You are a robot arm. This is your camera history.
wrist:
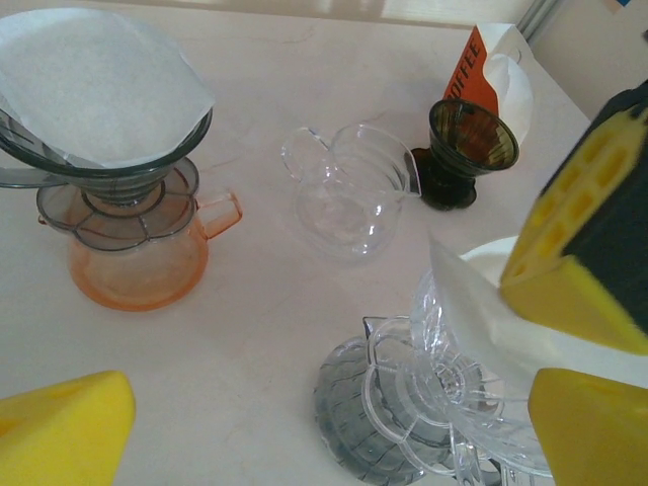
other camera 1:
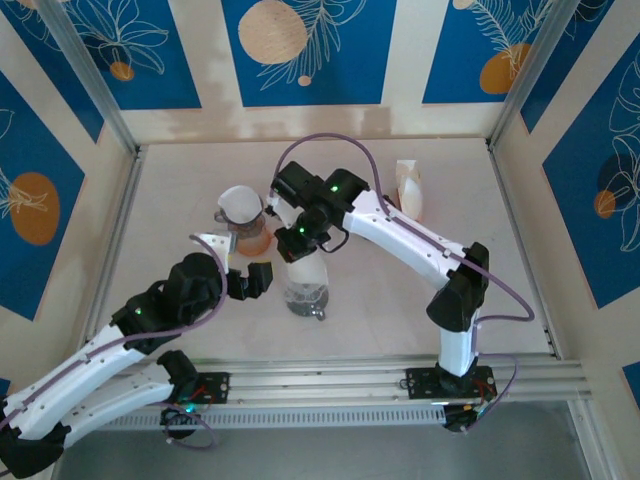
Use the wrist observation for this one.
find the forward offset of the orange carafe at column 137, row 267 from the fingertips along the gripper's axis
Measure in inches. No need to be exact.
8 inches
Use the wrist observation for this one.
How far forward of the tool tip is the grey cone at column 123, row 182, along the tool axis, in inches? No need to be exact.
5 inches
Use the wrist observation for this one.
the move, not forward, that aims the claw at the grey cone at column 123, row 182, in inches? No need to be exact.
Left: 4 inches, up: 1 inch
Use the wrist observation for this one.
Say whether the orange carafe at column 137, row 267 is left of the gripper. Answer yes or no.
Yes
